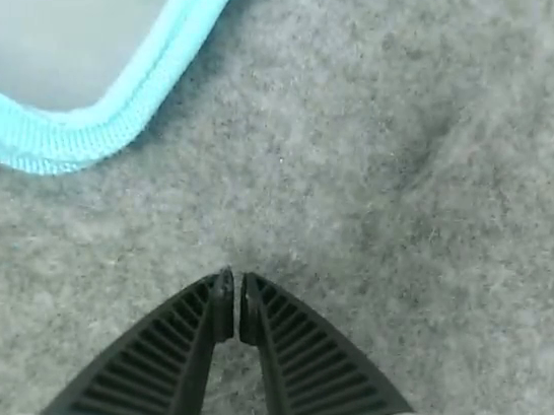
| the spot at (181, 222)/the spot at (164, 354) farther from lens | the spot at (181, 222) |
| real distance the spot at (132, 381) to the spot at (486, 8) | 159 millimetres |
| distance from camera to the spot at (178, 12) | 126 millimetres |
| farther one between the spot at (132, 381) and the spot at (334, 147) | the spot at (334, 147) |
| which nearer the spot at (486, 8) vs the spot at (64, 36) | the spot at (64, 36) |
| Euclidean the spot at (178, 12)–the spot at (64, 36) | 33 millimetres |
